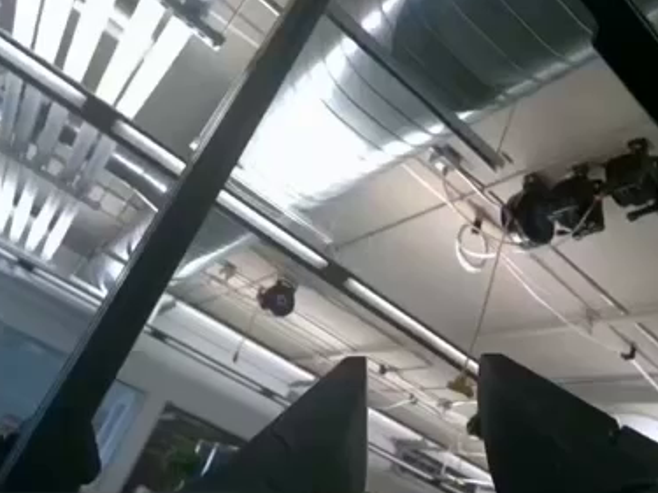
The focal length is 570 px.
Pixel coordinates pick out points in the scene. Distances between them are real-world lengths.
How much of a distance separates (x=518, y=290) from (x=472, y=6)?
1.675 m

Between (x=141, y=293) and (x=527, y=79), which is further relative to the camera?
(x=527, y=79)

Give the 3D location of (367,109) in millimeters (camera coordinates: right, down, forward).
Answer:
(110, -376, 1592)

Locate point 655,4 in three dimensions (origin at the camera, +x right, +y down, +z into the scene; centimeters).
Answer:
(64.3, -47.7, 109.6)

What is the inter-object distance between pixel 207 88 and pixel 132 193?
1123 millimetres

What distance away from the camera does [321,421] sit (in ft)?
0.247

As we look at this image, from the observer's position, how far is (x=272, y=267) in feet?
11.105

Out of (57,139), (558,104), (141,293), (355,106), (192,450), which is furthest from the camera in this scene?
(192,450)

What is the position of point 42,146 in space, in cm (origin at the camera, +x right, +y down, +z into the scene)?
(-136.5, -47.5, 285.5)

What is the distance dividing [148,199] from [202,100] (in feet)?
2.257

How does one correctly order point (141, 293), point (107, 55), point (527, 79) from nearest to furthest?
point (141, 293)
point (527, 79)
point (107, 55)

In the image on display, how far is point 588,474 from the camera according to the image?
0.061 meters

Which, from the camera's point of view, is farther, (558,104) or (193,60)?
(193,60)

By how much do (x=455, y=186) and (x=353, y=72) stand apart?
0.859 metres

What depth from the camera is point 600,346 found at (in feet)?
9.040

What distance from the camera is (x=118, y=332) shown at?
329 mm

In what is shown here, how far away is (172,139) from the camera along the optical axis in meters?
2.551

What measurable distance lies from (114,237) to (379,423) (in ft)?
7.360

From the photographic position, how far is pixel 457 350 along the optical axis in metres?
3.097

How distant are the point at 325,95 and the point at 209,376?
3.162 metres

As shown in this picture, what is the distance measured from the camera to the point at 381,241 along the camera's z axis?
8.806ft

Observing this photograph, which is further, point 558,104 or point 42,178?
point 42,178

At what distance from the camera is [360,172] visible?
6.023 ft
